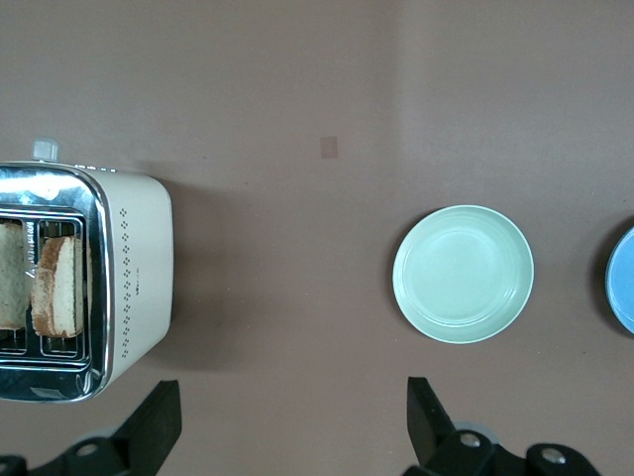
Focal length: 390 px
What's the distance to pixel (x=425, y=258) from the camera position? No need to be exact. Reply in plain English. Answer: I'd say 55 centimeters.
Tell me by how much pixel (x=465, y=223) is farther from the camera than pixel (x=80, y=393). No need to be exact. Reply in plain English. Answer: It's 14 centimeters deeper.
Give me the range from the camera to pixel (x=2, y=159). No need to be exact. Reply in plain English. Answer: Estimated at 55 centimeters.
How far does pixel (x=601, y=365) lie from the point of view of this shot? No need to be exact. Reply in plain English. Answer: It's about 58 centimeters away.
